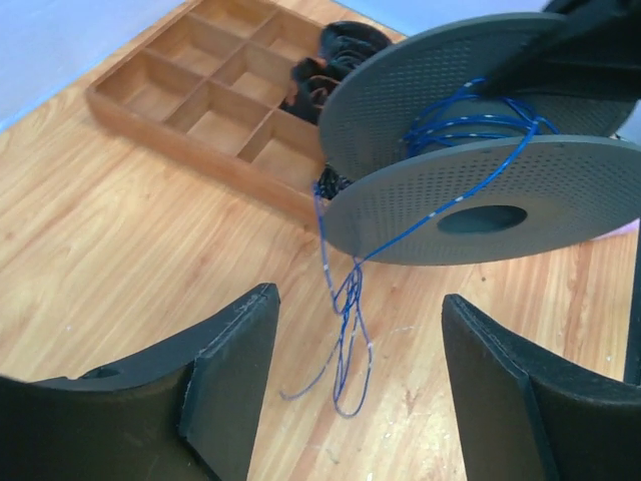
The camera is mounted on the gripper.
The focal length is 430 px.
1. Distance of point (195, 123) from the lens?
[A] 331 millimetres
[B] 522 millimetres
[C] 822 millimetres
B
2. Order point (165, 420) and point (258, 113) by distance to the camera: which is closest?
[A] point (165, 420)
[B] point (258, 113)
A
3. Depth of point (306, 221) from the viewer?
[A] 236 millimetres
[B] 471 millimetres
B
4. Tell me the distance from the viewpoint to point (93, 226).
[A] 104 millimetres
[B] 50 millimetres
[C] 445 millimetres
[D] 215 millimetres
C
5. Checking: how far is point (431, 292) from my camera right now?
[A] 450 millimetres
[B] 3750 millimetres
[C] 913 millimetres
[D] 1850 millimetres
A
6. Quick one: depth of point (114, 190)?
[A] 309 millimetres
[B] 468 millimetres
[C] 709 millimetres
B
